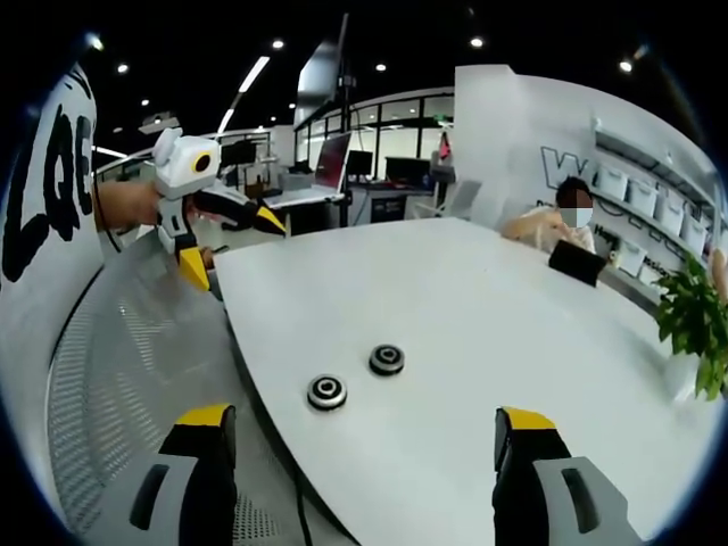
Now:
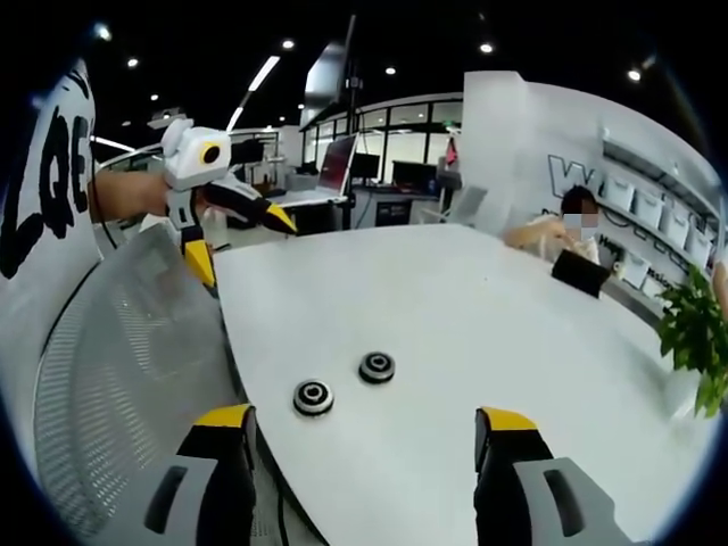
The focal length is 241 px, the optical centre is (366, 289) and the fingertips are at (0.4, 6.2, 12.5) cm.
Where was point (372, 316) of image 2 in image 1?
[376, 311]
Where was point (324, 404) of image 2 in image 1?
[338, 399]
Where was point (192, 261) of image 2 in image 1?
[187, 267]
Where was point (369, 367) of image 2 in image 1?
[379, 360]
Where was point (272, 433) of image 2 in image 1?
[288, 430]
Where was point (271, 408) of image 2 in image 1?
[285, 405]
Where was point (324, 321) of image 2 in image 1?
[330, 317]
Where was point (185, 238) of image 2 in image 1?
[179, 245]
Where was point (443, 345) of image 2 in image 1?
[448, 337]
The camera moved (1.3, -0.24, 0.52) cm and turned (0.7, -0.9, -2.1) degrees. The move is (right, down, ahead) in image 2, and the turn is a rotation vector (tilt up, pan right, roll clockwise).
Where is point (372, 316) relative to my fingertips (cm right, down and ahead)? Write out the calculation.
Match in image 1: (376, 311)
Lens distortion: small
With the camera's turn undone = (376, 311) rotated by (-0.7, 0.9, 2.1) degrees = (379, 314)
Shift in x = 379 - 372 = 7 px, too small to triangulate
Depth by eye ≈ 39.2 cm
Right of the camera = (x - centre x) × depth / focal length = (372 - 366) × 39.2 / 241 = 1.0 cm
Down from the camera = (y - centre y) × depth / focal length = (316 - 289) × 39.2 / 241 = 4.4 cm
From the fingertips = (right, down, depth) - fingertips = (1.0, 4.4, 39.2) - (0.4, 6.2, 12.5) = (0.6, -1.8, 26.7) cm
Between the fingers? no
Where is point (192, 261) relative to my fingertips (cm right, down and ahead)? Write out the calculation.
Match in image 1: (187, 267)
Lens distortion: too large to triangulate
Depth by eye ≈ 21.3 cm
Right of the camera ≈ -19.0 cm
Down from the camera ≈ -3.1 cm
From the fingertips = (right, down, depth) - fingertips = (-19.0, -3.1, 21.3) - (0.4, 6.2, 12.5) = (-19.4, -9.3, 8.8) cm
Between the fingers? no
